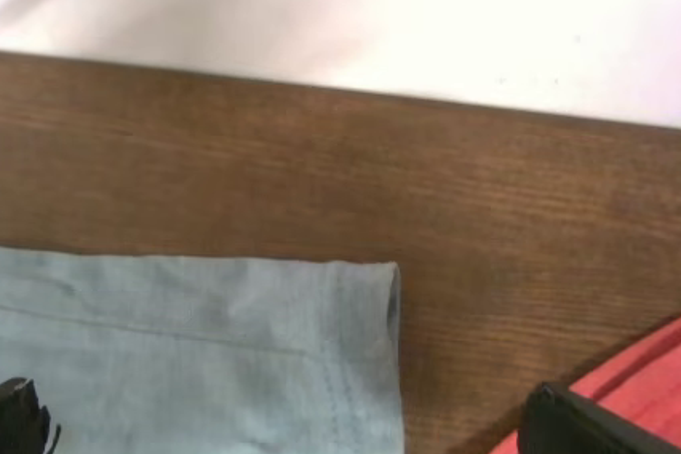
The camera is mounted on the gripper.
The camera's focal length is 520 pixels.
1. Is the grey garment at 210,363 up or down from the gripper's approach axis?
Move down.
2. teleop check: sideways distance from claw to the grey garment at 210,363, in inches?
0.9 inches to the left, more or less.
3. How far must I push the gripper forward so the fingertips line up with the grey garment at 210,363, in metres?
0.060 metres forward.
